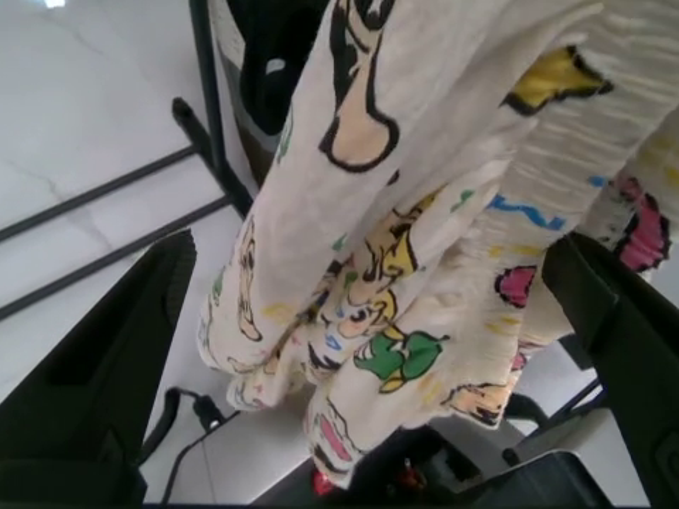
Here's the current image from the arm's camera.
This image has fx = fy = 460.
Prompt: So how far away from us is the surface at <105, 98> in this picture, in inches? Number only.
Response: 39.2

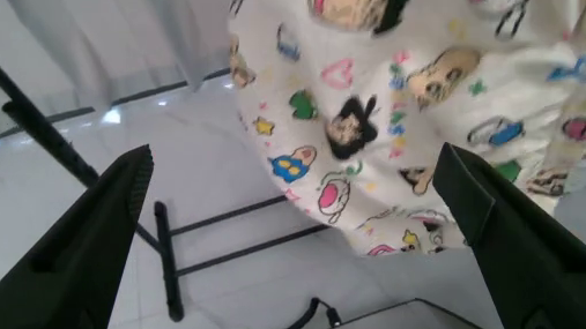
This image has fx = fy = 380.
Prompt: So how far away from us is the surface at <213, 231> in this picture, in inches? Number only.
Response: 47.9

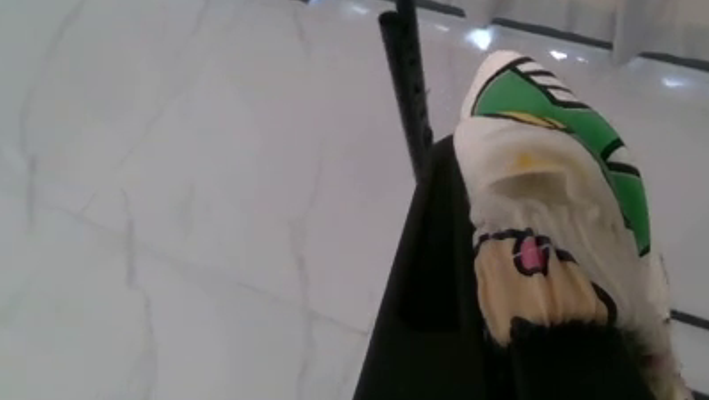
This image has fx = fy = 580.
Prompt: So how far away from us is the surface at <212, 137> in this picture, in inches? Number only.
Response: 59.7

